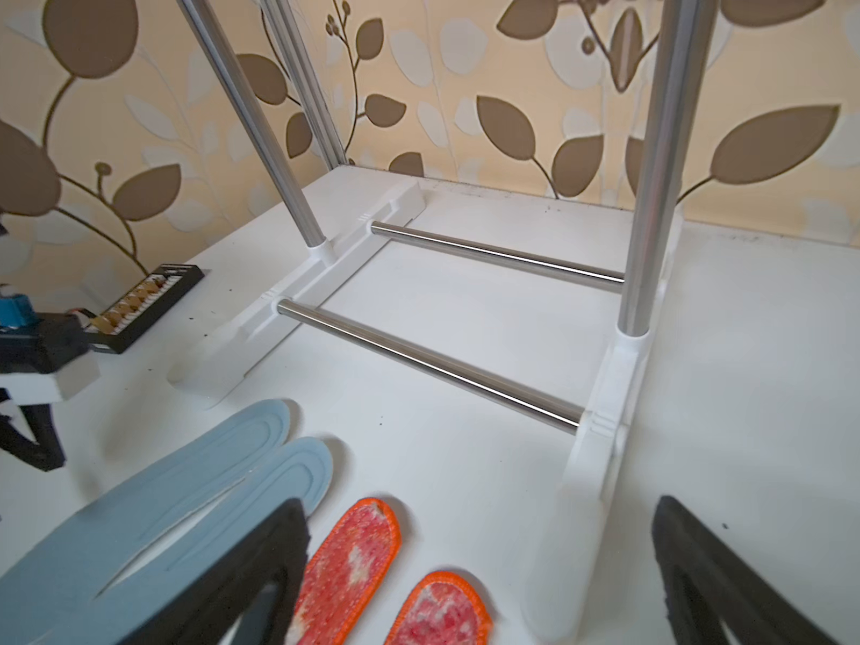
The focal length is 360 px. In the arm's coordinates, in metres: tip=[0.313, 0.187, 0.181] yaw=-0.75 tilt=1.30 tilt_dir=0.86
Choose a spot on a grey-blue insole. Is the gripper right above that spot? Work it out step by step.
Grey-blue insole: at (75, 560)
Spot straight below the gripper: (518, 626)
Offset right in the picture ≈ -0.341 m
Offset up in the picture ≈ 0.050 m
Picture right, in the arm's axes = (cos(yaw), sin(yaw)) = (cos(-0.75), sin(-0.75)) = (0.732, -0.682)
Picture up, in the arm's axes = (-sin(yaw), cos(yaw)) = (0.682, 0.732)
Move = offset right × picture right + offset up × picture up = -0.341 × (0.732, -0.682) + 0.050 × (0.682, 0.732) = (-0.216, 0.269) m
Target = tip + move = (0.313, 0.187) + (-0.216, 0.269) = (0.097, 0.456) m
Distance to move = √((-0.216)² + 0.269²) = 0.345 m
Lined up (within 0.02 m)? 0.345 ≥ 0.02, so no
